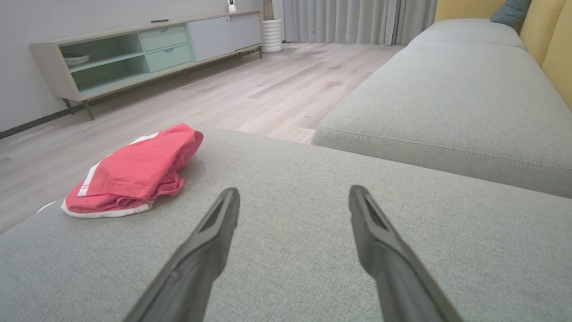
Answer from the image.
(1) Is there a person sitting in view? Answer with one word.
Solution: No
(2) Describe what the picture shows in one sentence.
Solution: A folded red and white cloth item lies on a grey upholstered surface in front of two gripper fingers, with a yellow-backed sofa, a low cabinet and grey curtains behind.
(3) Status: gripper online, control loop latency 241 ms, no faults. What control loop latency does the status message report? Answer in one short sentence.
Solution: The control loop latency is 241 ms.
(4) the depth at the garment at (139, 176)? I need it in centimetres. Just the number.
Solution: 36.1
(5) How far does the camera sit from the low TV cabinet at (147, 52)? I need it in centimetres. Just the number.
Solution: 212.5
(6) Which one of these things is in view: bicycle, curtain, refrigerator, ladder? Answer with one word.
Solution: Curtain
